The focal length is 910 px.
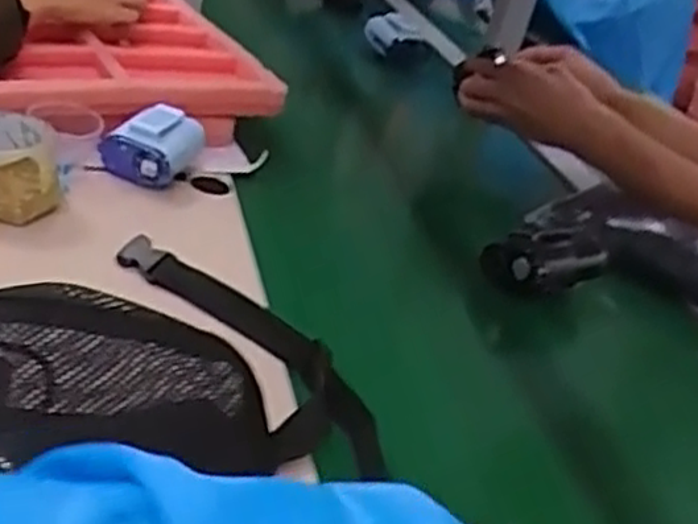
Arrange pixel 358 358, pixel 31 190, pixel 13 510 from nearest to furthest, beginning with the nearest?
pixel 13 510, pixel 31 190, pixel 358 358

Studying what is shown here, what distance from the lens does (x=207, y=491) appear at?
0.296 meters

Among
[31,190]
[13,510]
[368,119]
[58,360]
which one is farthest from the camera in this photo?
[368,119]

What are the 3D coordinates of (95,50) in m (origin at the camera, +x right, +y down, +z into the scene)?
(-0.264, -0.221, 0.932)

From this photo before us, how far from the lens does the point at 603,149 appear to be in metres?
0.993

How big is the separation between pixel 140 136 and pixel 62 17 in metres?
0.230

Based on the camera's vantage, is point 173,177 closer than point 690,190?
Yes

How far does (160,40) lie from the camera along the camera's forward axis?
3.452 ft

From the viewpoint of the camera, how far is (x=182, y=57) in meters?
1.009

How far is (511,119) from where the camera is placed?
104.7 cm

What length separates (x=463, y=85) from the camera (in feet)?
3.392

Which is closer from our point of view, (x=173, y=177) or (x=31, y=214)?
(x=31, y=214)

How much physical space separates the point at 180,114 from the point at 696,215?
1.724 feet

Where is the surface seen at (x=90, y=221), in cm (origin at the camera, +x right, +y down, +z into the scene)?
(-21.8, -3.5, 75.0)

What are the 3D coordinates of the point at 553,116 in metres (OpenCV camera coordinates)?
(0.211, -0.152, 1.014)

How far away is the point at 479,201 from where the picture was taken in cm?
114.6

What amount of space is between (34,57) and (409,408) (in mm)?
526

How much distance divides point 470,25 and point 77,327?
1.913 meters

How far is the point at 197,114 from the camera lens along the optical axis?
2.970 ft

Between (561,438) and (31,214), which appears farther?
(561,438)

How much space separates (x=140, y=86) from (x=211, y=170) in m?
0.105

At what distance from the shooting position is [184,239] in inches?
30.90

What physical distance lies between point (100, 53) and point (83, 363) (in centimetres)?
57.0
